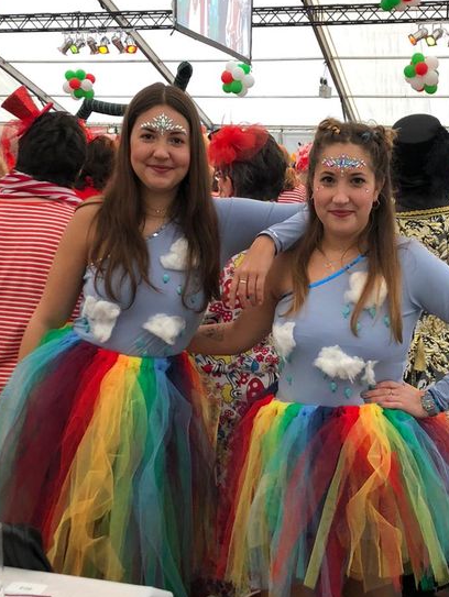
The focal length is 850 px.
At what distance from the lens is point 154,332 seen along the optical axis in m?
2.19

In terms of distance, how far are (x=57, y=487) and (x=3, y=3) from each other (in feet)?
46.2

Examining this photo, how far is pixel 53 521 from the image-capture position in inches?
81.0

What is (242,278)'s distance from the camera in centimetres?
205

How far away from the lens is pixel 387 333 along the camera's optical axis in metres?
2.00

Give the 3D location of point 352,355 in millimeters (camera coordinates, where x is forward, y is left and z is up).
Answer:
(1984, -302, -135)

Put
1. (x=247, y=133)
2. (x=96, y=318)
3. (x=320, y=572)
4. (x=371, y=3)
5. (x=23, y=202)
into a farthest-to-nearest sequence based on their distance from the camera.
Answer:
1. (x=371, y=3)
2. (x=247, y=133)
3. (x=23, y=202)
4. (x=96, y=318)
5. (x=320, y=572)

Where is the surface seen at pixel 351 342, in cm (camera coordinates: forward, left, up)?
(198, -30, -10)

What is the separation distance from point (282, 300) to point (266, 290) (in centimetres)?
7

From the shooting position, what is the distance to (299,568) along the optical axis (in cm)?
189

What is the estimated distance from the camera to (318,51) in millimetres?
15125

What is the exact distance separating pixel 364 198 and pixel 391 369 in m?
0.42

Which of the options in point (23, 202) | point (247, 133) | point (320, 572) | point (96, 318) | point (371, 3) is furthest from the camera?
point (371, 3)

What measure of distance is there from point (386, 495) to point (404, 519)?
0.07 m

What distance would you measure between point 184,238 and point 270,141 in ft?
3.64

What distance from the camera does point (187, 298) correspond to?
2222mm

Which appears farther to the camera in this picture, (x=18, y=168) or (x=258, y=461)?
(x=18, y=168)

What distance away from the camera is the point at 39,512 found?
2.12 metres

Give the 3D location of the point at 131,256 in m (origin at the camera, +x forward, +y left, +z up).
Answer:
(2.18, 0.24, 0.11)

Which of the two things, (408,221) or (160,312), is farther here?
(408,221)

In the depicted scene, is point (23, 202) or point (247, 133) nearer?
point (23, 202)

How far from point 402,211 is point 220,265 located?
3.11ft

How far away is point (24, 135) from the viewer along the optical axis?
2.74 metres
